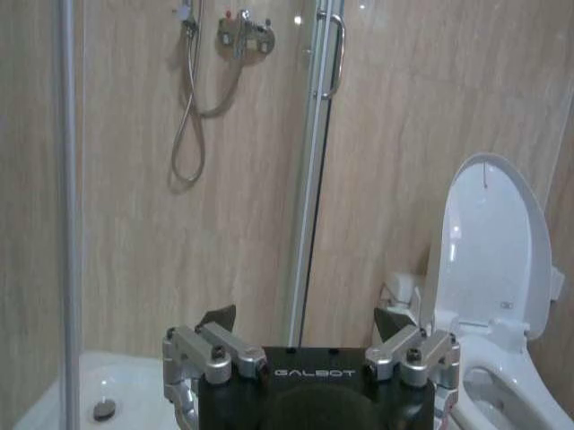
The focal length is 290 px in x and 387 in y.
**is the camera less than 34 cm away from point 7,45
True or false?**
false

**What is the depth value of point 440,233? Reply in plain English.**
91.8 cm, roughly.

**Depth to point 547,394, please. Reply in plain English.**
Looks like 86.5 cm.

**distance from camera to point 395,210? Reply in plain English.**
Somewhere near 120.9 cm.

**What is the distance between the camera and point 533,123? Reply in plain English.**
123.2 cm from the camera.

